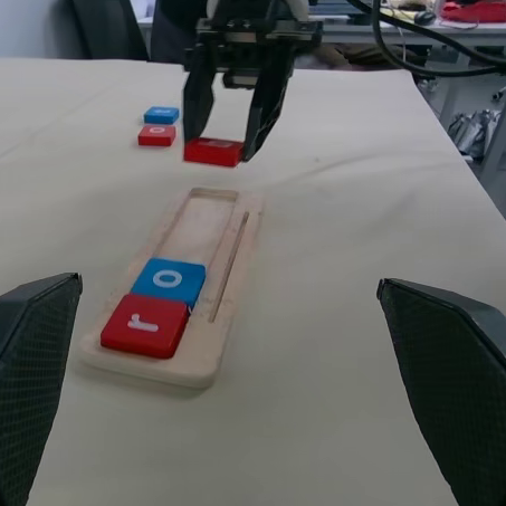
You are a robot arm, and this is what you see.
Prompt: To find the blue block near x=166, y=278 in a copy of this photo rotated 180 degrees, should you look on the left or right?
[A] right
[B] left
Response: [A] right

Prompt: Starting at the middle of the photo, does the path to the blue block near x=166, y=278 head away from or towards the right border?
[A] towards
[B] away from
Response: [B] away from

